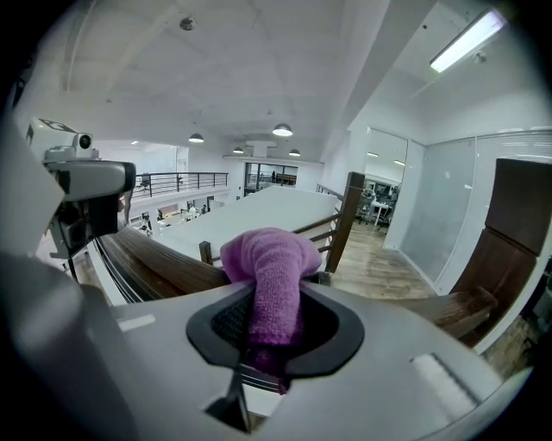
the spot at pixel 276,155 camera distance: 6.68 meters.
the spot at pixel 231,195 camera distance: 8.42 meters.
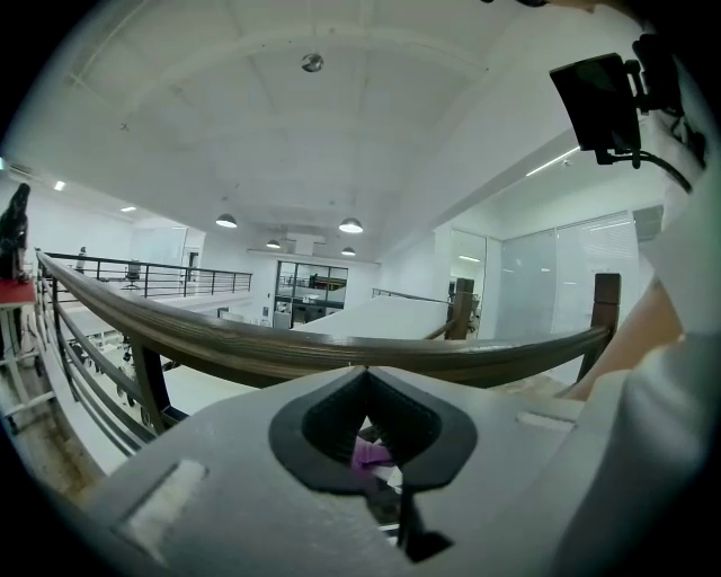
the spot at pixel 390,188 camera distance: 3.84 meters.
the spot at pixel 306,204 camera distance: 4.87 meters.
